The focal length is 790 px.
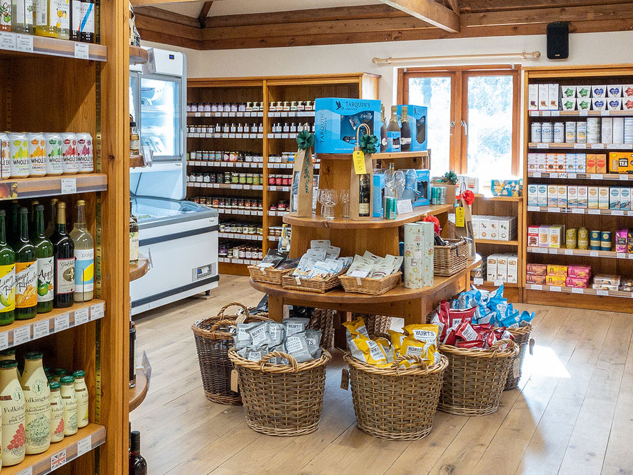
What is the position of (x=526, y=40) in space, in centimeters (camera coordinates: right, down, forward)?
(192, -181, 743)

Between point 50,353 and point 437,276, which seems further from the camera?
point 437,276

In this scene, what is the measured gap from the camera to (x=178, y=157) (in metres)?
7.12

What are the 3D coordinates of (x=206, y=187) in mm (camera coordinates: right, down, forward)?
(-1230, -567, 8803)

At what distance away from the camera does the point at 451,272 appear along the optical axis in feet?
15.2

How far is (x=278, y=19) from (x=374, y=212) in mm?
4846

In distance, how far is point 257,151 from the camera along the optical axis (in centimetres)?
877

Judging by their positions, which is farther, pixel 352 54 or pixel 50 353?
pixel 352 54

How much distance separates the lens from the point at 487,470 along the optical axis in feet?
11.7

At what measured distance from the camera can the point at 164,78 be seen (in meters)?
6.88

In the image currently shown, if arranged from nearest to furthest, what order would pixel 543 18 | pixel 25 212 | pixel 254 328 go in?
1. pixel 25 212
2. pixel 254 328
3. pixel 543 18

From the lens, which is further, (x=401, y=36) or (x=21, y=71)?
(x=401, y=36)

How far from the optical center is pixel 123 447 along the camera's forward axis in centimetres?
259

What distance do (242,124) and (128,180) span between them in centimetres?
636

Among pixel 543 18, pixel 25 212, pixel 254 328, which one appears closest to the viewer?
pixel 25 212

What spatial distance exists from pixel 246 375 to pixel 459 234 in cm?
193

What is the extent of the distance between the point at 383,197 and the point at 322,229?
44 centimetres

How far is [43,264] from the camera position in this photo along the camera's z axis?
2323mm

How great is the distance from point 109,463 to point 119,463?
0.11ft

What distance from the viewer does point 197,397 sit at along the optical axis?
14.7ft

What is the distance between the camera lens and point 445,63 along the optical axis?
25.5 feet

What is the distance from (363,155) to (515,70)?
4107 mm

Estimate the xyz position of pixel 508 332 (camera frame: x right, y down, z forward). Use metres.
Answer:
(1.05, 0.52, 4.43)
